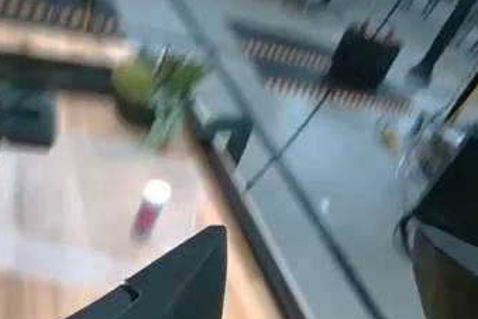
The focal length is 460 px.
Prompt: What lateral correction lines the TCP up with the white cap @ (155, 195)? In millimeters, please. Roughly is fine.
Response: left by 147mm

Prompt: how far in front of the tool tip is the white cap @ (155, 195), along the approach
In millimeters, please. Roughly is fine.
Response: 356mm

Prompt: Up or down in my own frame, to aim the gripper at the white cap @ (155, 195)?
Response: down

